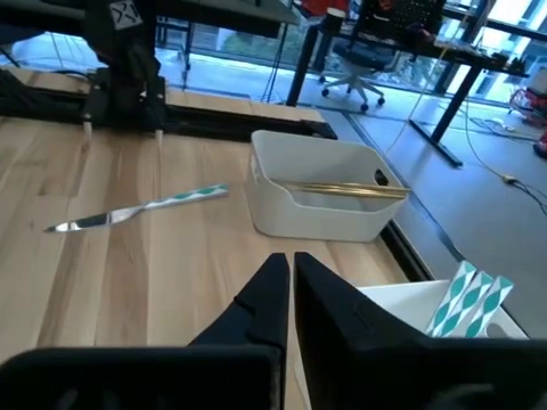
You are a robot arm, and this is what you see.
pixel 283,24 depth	1.0 m.
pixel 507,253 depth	2.2 m.
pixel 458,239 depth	2.2 m.
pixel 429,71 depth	3.8 m.
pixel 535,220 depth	2.6 m.
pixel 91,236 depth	0.4 m.
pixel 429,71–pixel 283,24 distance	3.3 m.
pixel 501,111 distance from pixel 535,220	2.4 m.
